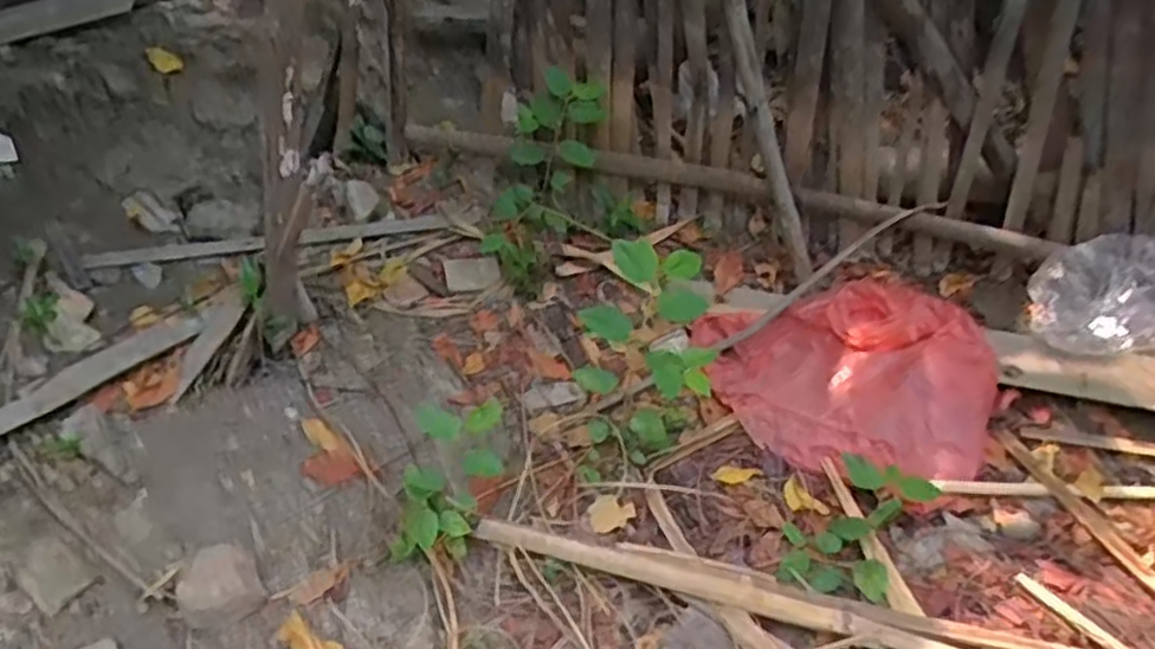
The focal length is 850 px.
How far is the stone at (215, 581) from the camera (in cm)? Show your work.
Endpoints: (175, 589), (266, 590)
Physical size ≈ 9.0 cm
Apparent size = √((266 − 175)² + (590 − 589)²) = 91 px
Distance from the camera = focal length × physical size / apparent size = 850 × 9.0 / 91 = 84.1 cm
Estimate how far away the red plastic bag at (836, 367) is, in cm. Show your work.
Endpoints: (707, 377), (998, 377)
Physical size ≈ 39.1 cm
Apparent size = 998 − 707 = 291 px
Distance from the camera = focal length × physical size / apparent size = 850 × 39.1 / 291 = 114.2 cm
